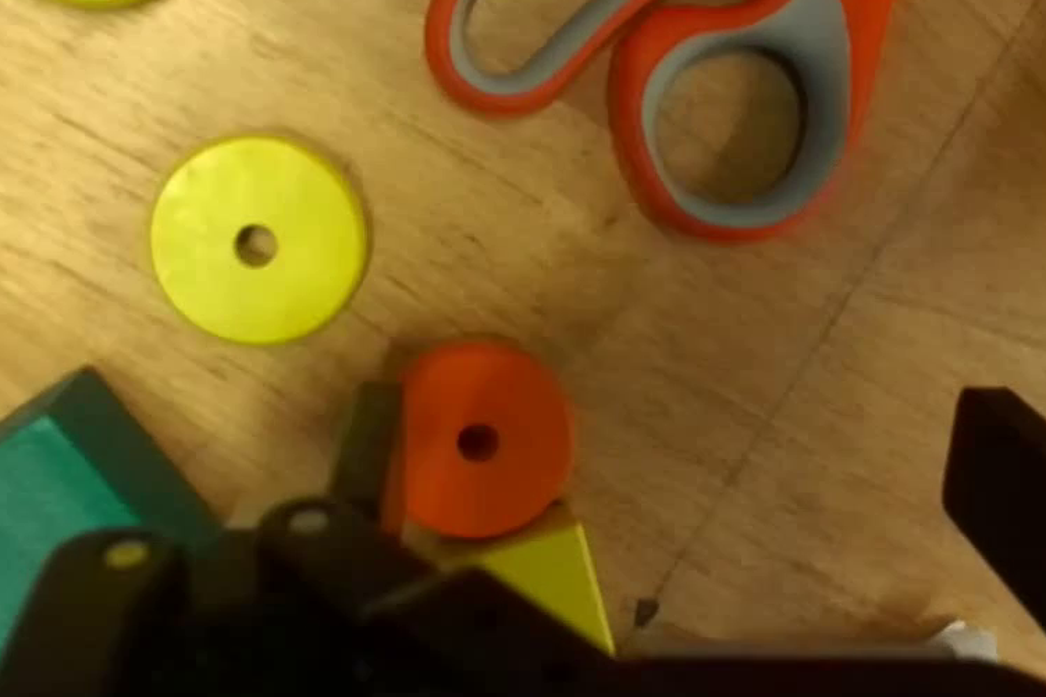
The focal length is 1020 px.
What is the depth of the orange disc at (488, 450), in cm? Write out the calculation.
Actual size ≈ 3.7 cm
Endpoints: (488, 341), (488, 537)
Size in the image = 537 − 341 = 196 px
Distance from the camera = focal length × actual size ÷ size in the image = 1020 × 3.7 ÷ 196 = 19.3 cm
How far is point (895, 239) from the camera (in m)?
0.199
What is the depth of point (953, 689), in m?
0.092
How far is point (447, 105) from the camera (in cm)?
18.3
